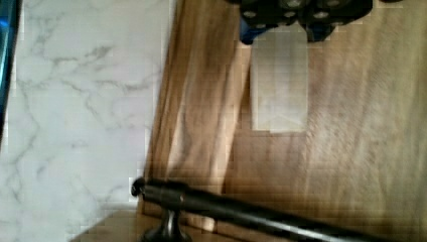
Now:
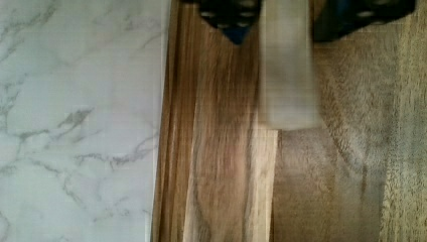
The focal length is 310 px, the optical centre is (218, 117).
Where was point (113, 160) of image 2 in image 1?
[125, 87]
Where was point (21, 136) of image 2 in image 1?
[55, 61]
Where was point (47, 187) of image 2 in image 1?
[72, 101]
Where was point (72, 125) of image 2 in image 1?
[96, 57]
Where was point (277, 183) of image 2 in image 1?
[241, 113]
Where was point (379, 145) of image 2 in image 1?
[312, 94]
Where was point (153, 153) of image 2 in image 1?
[155, 86]
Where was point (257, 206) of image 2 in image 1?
[225, 127]
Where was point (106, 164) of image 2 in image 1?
[119, 89]
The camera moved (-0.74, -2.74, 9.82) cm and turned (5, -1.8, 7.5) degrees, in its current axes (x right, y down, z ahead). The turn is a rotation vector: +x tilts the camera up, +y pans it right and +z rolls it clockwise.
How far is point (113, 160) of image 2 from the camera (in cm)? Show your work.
Same point in image 1: (125, 87)
Lens distortion: small
Without the rotation = (125, 87) rotated by (-5, 1.8, -7.5) degrees = (134, 126)
Disparity in y = 126 - 160 = -34 px
Pixels from centre = 126 - 117 = 9 px
Depth = (focal length * move down - pixels from centre * move ahead) / disparity = (310 * (-2.74) - 9 * 9.82) / (-34) = (-849.4 - 88.38) / (-34) = -937.78 / (-34) = 27.6 cm
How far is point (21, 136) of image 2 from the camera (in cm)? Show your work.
Same point in image 1: (55, 61)
Lens distortion: small
Without the rotation = (55, 61) rotated by (-5, 1.8, -7.5) degrees = (65, 110)
Disparity in x = 65 - 21 = 44 px
Pixels from centre = 65 - 218 = -153 px
Depth = (focal length * move right - pixels from centre * move ahead) / disparity = (310 * (-0.74) - (-153) * 9.82) / 44 = (-229.4 - (-1502.46)) / 44 = 1273.06 / 44 = 28.9 cm
